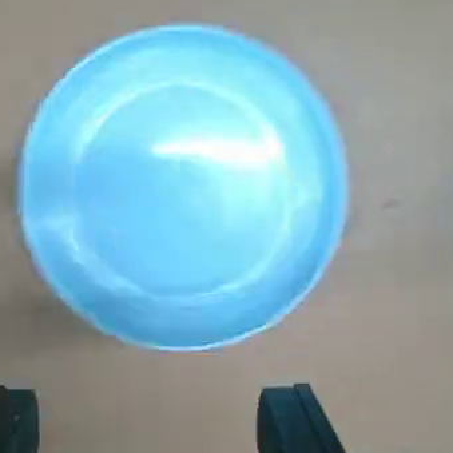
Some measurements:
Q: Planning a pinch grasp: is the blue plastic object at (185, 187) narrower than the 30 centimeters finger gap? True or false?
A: True.
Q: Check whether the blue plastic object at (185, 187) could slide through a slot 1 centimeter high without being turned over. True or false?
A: False.
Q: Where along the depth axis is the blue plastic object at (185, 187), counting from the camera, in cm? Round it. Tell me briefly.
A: That's 33 centimeters.
